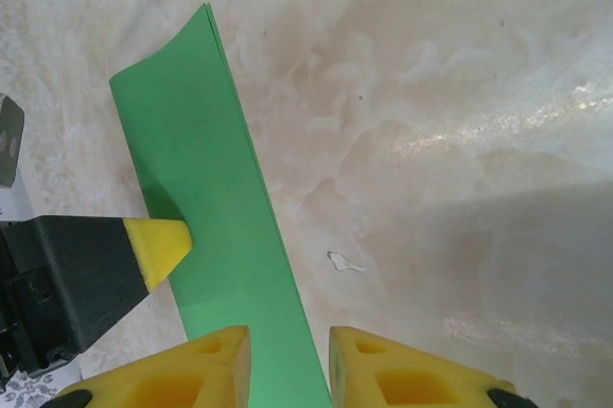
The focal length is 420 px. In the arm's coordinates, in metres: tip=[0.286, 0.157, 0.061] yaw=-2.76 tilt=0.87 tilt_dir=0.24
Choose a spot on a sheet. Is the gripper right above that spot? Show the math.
Sheet: pixel (213, 195)
Going straight down, the gripper lands at: (421, 268)
Offset right in the picture ≈ -0.115 m
Offset up in the picture ≈ -0.008 m (as if seen from straight overhead; perspective puts the point's pixel above the landing spot)
Picture right, in the arm's axes = (cos(yaw), sin(yaw)) = (cos(-2.76), sin(-2.76)) = (-0.928, -0.372)
Picture up, in the arm's axes = (-sin(yaw), cos(yaw)) = (0.372, -0.928)
Move = offset right × picture right + offset up × picture up = -0.115 × (-0.928, -0.372) + (-0.008) × (0.372, -0.928) = (0.104, 0.050) m
Target = tip + move = (0.286, 0.157) + (0.104, 0.050) = (0.390, 0.207) m
Distance to move = √(0.104² + 0.050²) = 0.115 m
Lined up (within 0.02 m)? 0.115 ≥ 0.02, so no
